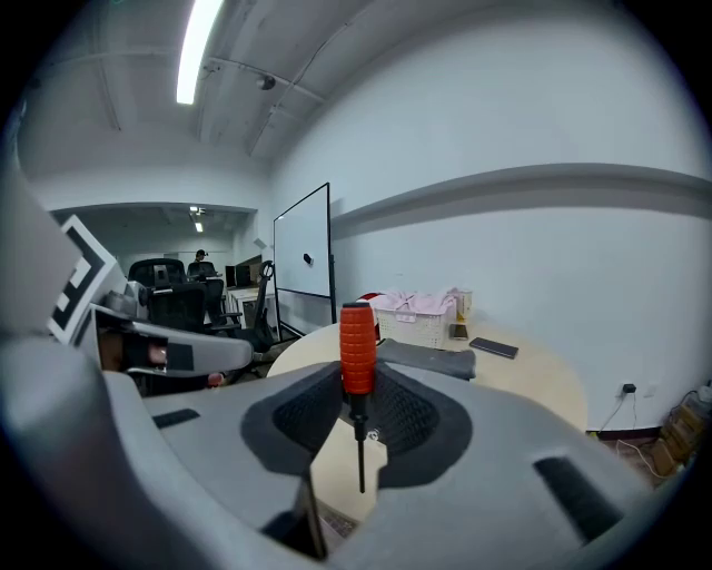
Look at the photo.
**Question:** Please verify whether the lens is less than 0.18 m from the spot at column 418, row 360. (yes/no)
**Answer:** no

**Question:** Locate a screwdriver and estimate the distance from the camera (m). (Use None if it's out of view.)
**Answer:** column 357, row 350, 0.103 m

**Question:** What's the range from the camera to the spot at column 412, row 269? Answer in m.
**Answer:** 1.067 m

